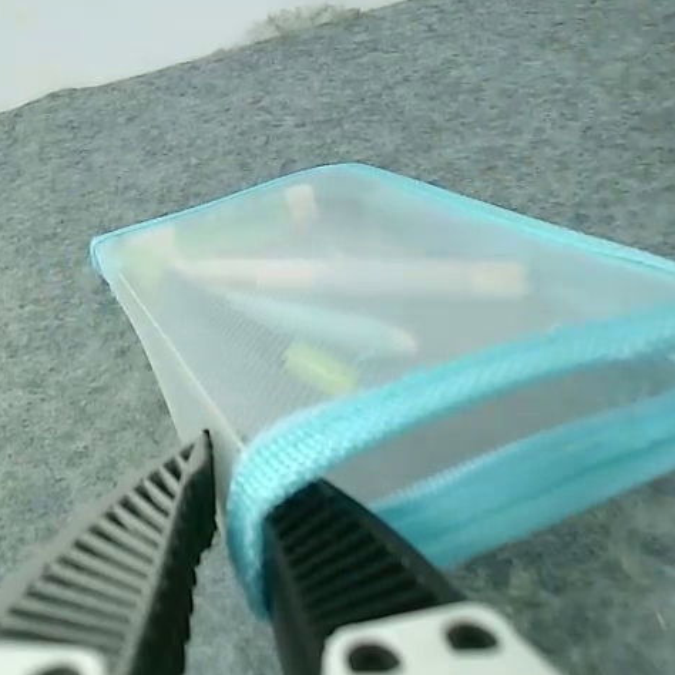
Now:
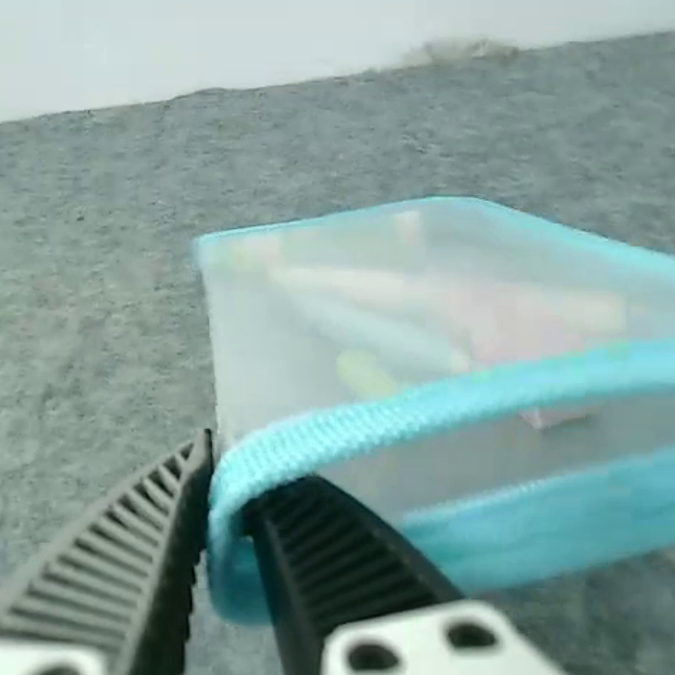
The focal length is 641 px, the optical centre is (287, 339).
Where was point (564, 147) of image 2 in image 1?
[411, 102]
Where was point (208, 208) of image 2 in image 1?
[69, 214]
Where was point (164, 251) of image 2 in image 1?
[27, 266]
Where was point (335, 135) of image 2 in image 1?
[191, 121]
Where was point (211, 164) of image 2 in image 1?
[68, 168]
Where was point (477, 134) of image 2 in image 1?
[329, 101]
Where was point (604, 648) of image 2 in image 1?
[483, 582]
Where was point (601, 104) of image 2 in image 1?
[442, 55]
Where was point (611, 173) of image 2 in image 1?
[456, 121]
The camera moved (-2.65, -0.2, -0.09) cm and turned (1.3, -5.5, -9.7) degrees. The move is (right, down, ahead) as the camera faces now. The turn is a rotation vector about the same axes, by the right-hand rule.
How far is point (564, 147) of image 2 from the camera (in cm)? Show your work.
In image 1: (411, 102)
Lens distortion: small
With the camera's turn undone = (411, 102) rotated by (-1.3, 5.5, 9.7) degrees = (513, 142)
Disparity in x = 513 - 564 = -51 px
Pixels from centre = 513 - 287 = 226 px
Depth = (focal length · move right - pixels from centre · move ahead) / disparity = (641 · (-2.65) - 226 · (-0.09)) / (-51) = (-1698.65 - (-20.34)) / (-51) = -1678.31 / (-51) = 32.9 cm
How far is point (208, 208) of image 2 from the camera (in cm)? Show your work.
In image 1: (69, 214)
Lens distortion: small
With the camera's turn undone = (69, 214) rotated by (-1.3, 5.5, 9.7) degrees = (158, 203)
Disparity in x = 158 - 208 = -50 px
Pixels from centre = 158 - 287 = -129 px
Depth = (focal length · move right - pixels from centre · move ahead) / disparity = (641 · (-2.65) - (-129) · (-0.09)) / (-50) = (-1698.65 - 11.61) / (-50) = -1710.26 / (-50) = 34.2 cm
